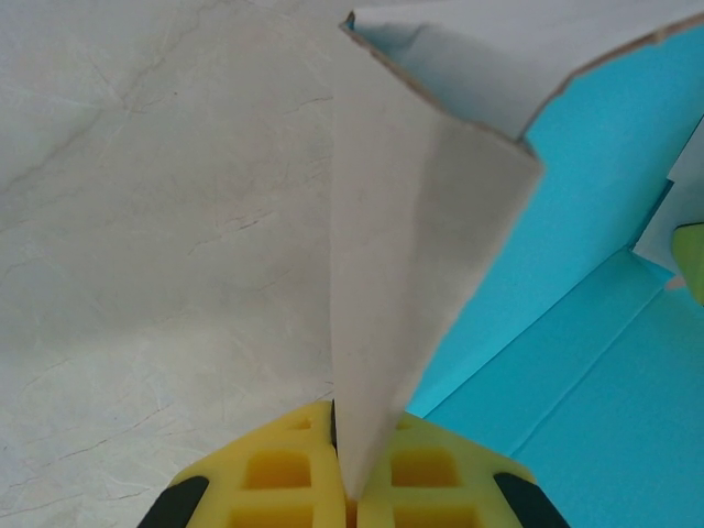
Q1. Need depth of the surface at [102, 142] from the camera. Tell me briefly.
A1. About 17.8cm from the camera.

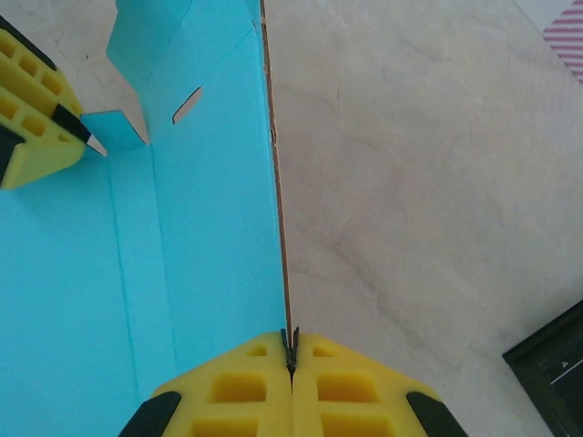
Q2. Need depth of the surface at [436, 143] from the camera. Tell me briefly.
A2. About 36.3cm from the camera.

